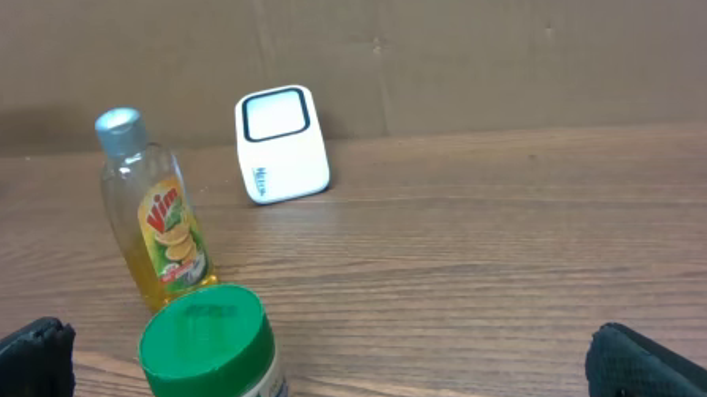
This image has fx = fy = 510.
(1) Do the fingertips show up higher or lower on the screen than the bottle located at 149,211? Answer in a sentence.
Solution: In the image, the fingertips appear lower than the bottle located at 149,211.
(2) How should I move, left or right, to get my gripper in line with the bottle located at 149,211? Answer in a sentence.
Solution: I'd say left.
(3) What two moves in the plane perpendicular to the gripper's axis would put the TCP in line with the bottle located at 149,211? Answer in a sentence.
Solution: It's 0.141 m left and 0.116 m down in the gripper's frame.
